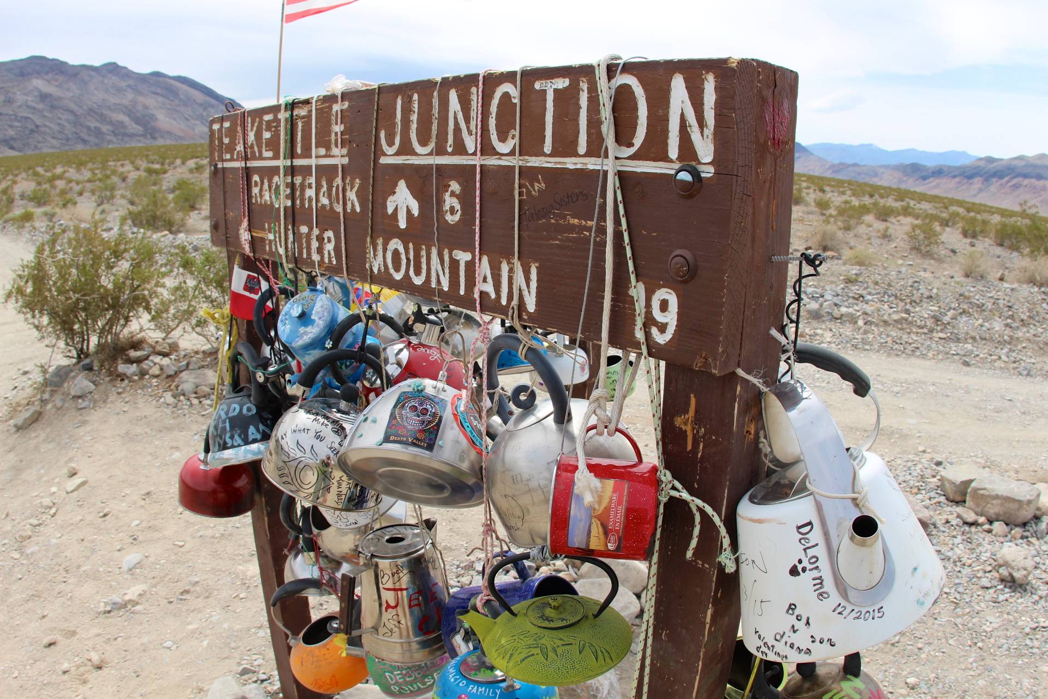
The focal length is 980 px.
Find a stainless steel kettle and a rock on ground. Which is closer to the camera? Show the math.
Stainless steel kettle: at (536, 446), depth ≈ 98.1 cm
Rock on ground: at (1003, 499), depth ≈ 242.3 cm
Compare the depths: 98.1 < 242.3
Closer: stainless steel kettle
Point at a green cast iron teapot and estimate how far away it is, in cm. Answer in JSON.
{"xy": [552, 633], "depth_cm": 104.6}
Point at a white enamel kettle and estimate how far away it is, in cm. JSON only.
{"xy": [827, 535], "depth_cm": 85.3}
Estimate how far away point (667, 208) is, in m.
0.855
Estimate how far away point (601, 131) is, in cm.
89.4
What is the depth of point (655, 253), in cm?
87.1
